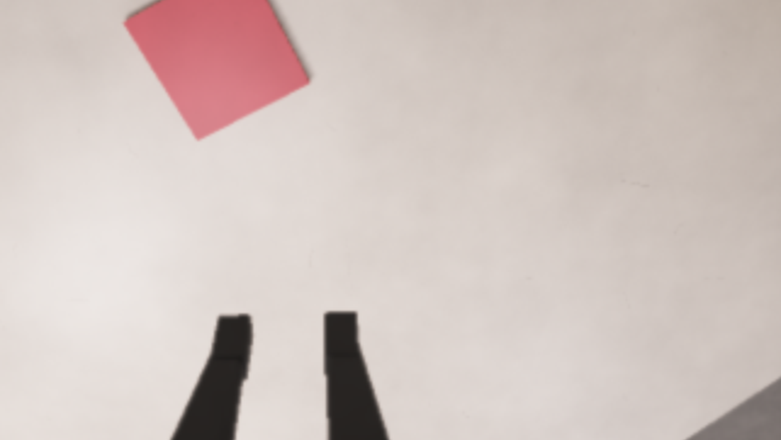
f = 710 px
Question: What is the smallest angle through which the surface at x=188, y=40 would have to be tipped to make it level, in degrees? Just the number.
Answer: 0

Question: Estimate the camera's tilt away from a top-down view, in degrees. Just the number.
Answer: 26

